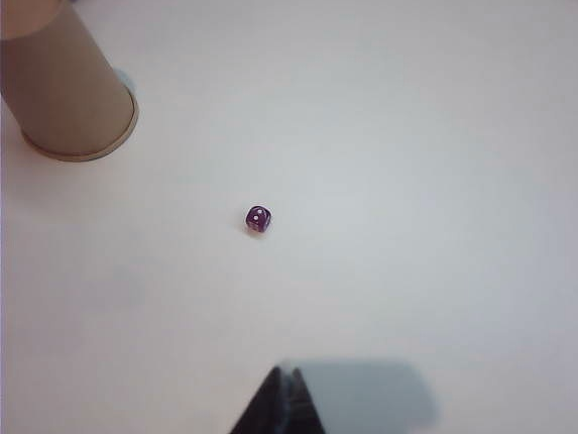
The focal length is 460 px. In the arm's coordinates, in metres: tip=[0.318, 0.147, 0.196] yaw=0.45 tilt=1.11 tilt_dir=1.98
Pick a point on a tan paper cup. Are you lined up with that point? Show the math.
Tan paper cup: pixel (75, 111)
Where the gripper would land if lowered vertically: below the picture
Error right in the picture ≈ -0.139 m
Error up in the picture ≈ 0.165 m
Picture right, in the arm's axes = (cos(yaw), sin(yaw)) = (cos(0.45), sin(0.45)) = (0.900, 0.435)
Picture up, in the arm's axes = (-sin(yaw), cos(yaw)) = (-0.435, 0.900)
Move = error right × picture right + error up × picture up = -0.139 × (0.900, 0.435) + 0.165 × (-0.435, 0.900) = (-0.197, 0.088) m
Target = tip + move = (0.318, 0.147) + (-0.197, 0.088) = (0.121, 0.235) m
Length of the move = √((-0.197)² + 0.088²) = 0.216 m
Lined up (within 0.02 m)? 0.216 ≥ 0.02, so no
